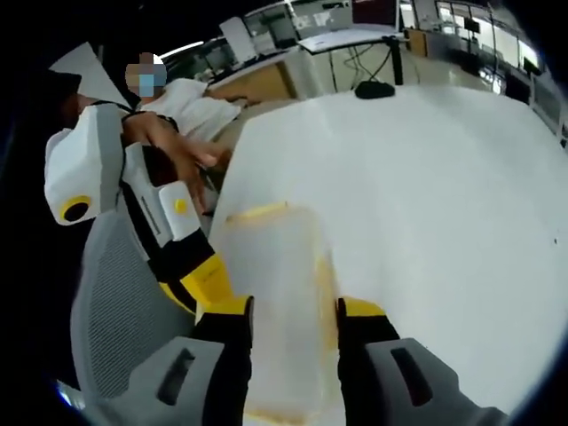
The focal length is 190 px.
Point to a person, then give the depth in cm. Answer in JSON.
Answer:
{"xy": [186, 102], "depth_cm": 65.7}

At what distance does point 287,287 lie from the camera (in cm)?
19.4

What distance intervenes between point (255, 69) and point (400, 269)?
1837 millimetres

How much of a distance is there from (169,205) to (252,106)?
89.2 cm

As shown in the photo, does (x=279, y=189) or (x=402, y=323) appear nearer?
(x=402, y=323)

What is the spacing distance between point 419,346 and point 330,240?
162 mm

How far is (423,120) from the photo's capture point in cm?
25.6

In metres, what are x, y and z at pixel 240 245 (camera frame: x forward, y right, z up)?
(0.247, -0.069, -0.040)

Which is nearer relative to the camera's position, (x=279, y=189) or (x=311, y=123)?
(x=279, y=189)

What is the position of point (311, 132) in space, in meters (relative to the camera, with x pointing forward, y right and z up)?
(0.332, 0.038, 0.158)

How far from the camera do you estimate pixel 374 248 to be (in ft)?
0.600

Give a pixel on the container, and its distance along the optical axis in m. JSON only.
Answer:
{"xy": [271, 266], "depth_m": 0.215}

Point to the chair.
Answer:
(115, 293)

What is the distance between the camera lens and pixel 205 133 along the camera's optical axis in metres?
0.687

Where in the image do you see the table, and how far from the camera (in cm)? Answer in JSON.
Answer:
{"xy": [426, 177], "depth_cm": 20.0}

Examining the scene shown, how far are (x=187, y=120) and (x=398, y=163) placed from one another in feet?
2.691

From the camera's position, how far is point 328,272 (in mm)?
187

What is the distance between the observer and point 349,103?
0.356 metres

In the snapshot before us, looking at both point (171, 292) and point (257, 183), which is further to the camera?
point (257, 183)

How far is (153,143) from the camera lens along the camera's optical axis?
10.0 cm

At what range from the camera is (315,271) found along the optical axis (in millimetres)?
194
